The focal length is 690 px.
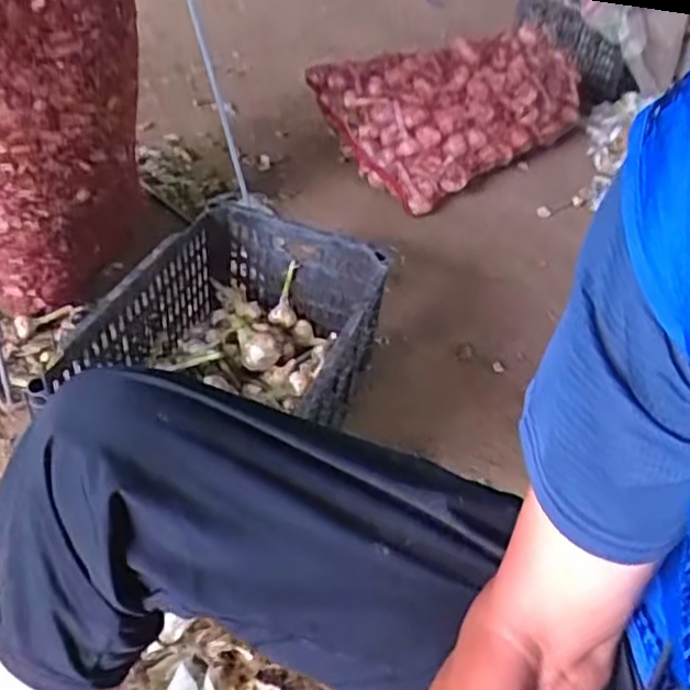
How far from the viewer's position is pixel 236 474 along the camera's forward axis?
0.41 metres

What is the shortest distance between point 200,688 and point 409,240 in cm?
91.2

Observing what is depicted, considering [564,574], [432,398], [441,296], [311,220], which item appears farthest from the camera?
[311,220]

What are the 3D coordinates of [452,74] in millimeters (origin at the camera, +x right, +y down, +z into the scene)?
(234, -591, 1503)

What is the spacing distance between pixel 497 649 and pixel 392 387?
750mm

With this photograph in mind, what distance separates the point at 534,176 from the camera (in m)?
1.59

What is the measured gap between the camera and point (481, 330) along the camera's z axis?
1.23 metres

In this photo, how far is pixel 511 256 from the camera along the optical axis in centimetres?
138.3

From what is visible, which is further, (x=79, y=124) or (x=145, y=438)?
(x=79, y=124)

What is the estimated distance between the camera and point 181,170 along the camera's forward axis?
1482mm

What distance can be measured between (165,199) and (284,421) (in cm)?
101.7

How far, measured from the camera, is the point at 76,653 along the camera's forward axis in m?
0.46

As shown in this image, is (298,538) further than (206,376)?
No

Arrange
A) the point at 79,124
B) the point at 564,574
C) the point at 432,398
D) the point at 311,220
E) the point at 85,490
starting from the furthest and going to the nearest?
the point at 311,220, the point at 432,398, the point at 79,124, the point at 85,490, the point at 564,574

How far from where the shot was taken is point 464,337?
1.21 m

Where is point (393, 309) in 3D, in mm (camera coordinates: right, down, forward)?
(84, -61, 1183)

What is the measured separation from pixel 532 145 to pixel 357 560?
1407 millimetres

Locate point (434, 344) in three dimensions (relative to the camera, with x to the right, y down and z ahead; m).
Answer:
(0.153, -0.001, 1.179)

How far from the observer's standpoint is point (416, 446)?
3.462 ft

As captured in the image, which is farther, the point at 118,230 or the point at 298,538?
the point at 118,230

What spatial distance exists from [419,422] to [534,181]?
77.1 centimetres

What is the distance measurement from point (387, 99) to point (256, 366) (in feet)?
2.44

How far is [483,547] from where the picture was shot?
43.4cm
